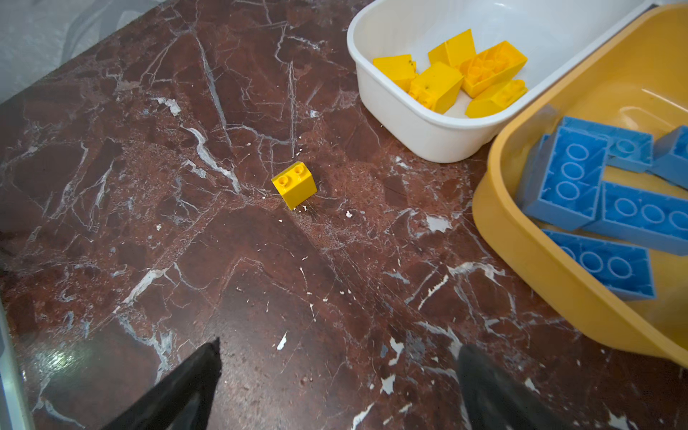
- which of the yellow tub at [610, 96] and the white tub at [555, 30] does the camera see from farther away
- In terms of distance to the camera, between the yellow tub at [610, 96] and the white tub at [555, 30] the larger belongs to the white tub.
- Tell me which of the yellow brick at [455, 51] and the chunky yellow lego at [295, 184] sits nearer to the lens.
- Of the yellow brick at [455, 51] and the chunky yellow lego at [295, 184], the camera is closer to the chunky yellow lego.
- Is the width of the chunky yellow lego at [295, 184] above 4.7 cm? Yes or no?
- no
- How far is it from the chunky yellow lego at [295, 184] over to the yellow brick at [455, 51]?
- Measured in 3D, the distance from the chunky yellow lego at [295, 184] to the yellow brick at [455, 51] is 21.0 cm.
